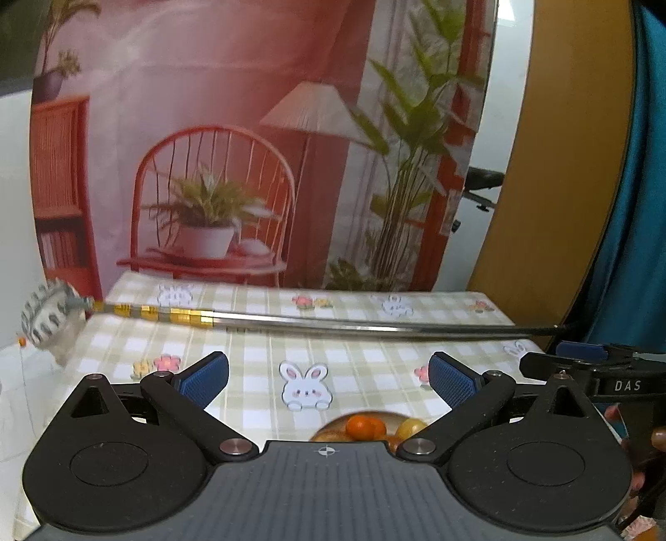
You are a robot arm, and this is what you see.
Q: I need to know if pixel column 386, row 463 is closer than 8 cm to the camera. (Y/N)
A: Y
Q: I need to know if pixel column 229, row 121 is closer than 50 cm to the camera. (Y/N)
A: N
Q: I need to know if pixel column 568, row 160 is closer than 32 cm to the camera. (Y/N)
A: N
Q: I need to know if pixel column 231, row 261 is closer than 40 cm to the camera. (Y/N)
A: N
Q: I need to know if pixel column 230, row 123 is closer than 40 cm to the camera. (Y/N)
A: N
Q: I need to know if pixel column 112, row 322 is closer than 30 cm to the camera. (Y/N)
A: N
